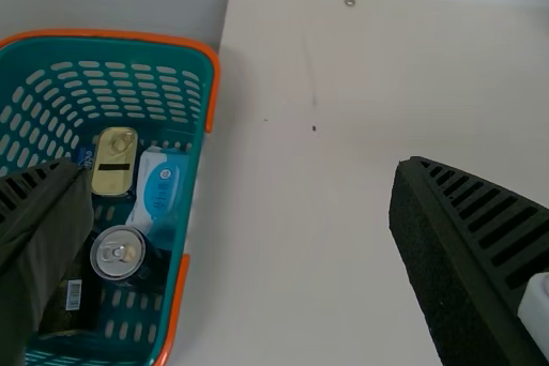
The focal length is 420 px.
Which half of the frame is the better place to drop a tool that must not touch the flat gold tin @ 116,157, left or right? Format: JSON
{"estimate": "right"}
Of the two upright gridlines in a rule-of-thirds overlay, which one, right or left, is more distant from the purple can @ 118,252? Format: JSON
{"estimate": "right"}
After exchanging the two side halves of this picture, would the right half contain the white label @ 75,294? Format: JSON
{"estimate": "yes"}
